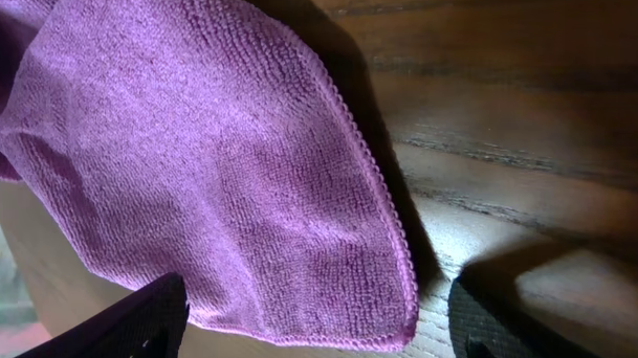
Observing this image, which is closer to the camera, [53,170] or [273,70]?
[273,70]

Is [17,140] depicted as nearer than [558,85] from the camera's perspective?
No

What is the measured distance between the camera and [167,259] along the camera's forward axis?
0.165 metres

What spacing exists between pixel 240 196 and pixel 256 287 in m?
0.039

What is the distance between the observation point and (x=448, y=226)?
0.093m

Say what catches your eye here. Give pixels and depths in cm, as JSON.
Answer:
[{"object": "cloth", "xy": [215, 166], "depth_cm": 13.7}]

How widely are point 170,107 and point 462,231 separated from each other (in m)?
0.111

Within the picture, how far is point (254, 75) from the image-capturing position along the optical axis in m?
0.097

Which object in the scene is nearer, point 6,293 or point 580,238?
point 580,238

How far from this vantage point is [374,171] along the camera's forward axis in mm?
94

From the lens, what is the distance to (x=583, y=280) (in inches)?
3.06

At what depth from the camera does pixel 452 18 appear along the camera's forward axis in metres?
0.077

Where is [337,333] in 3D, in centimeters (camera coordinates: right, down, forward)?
(0.6, 5.2, 11.5)

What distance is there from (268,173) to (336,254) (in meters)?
0.036

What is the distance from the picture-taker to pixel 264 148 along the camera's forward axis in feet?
0.375

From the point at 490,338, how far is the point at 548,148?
1.71 inches

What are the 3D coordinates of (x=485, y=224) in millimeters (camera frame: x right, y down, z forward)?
(43, 12, 87)

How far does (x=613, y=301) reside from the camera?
0.248 ft
